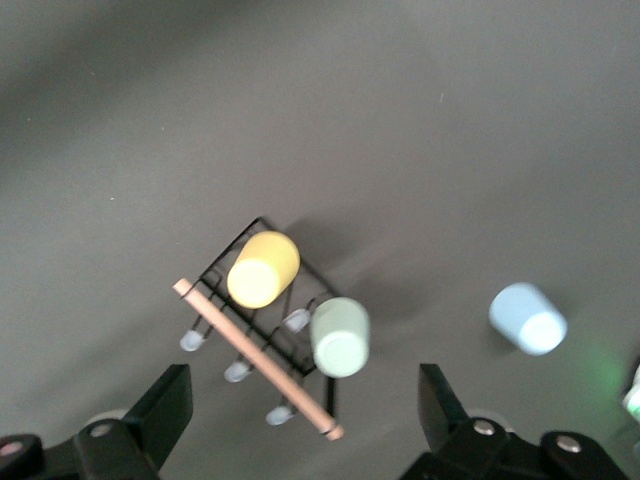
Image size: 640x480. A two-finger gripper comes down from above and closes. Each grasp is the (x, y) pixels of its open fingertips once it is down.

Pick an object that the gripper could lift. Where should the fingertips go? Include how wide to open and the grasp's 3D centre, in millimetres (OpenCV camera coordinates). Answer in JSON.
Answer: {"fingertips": [[229, 255], [293, 288]], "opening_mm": 82, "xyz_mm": [-70, 35, 445]}

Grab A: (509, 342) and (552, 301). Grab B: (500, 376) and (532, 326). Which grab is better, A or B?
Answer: A

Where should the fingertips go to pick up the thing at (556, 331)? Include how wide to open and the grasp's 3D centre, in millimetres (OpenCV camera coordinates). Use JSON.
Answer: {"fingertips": [[507, 344], [554, 299]], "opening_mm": 87, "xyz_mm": [284, 111, 524]}

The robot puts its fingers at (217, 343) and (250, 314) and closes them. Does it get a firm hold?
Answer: No

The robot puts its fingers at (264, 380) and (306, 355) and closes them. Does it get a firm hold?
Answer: Yes

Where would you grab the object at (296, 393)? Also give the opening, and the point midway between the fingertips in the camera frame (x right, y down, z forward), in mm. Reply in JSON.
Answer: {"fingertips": [[266, 382], [280, 330]], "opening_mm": 69, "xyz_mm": [-57, 132, 442]}

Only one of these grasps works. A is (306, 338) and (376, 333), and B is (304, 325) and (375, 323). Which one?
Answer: A

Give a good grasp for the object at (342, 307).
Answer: [[305, 341], [375, 337]]

